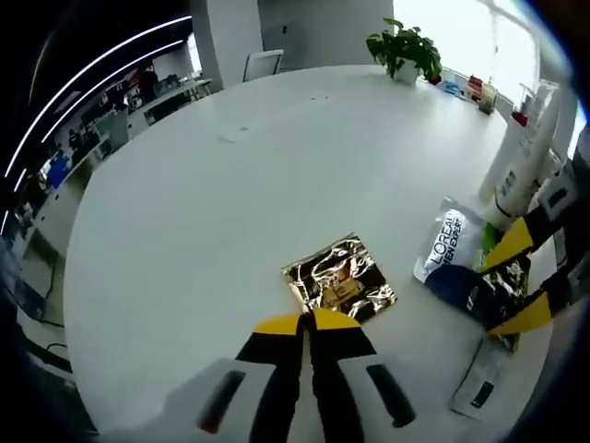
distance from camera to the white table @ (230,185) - 22 centimetres
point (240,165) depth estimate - 24 centimetres
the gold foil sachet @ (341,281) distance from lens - 13 centimetres
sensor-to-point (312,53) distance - 205 centimetres
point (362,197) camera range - 18 centimetres
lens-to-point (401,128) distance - 28 centimetres
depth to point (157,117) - 202 centimetres
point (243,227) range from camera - 17 centimetres
